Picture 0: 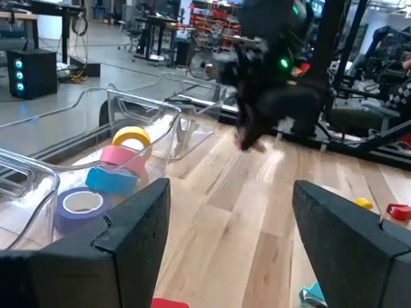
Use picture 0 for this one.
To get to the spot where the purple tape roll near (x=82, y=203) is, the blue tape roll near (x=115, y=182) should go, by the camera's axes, 2.8 centimetres to the left, 2.1 centimetres down and 3.2 centimetres back.
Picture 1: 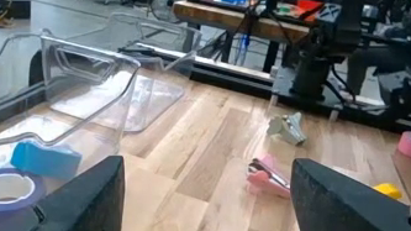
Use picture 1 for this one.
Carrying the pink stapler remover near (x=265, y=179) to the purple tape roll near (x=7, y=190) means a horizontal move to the left in the frame.
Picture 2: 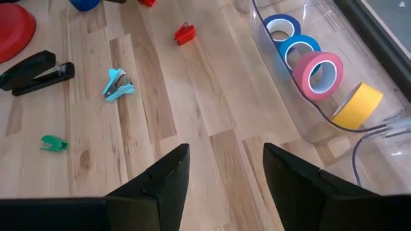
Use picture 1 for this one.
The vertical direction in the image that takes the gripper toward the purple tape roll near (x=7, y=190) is down.
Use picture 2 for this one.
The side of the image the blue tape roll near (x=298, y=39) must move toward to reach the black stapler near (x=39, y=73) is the left.
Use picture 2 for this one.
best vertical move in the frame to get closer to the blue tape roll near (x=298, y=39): up
